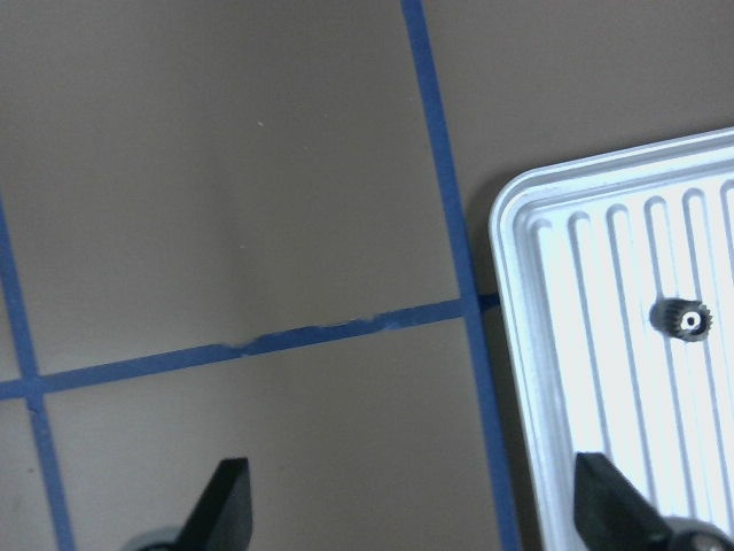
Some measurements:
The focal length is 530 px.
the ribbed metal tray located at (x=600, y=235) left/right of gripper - right
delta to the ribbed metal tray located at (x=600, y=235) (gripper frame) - right 11cm / up 7cm / forward 12cm
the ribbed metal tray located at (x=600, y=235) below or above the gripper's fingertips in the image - above
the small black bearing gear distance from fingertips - 19cm
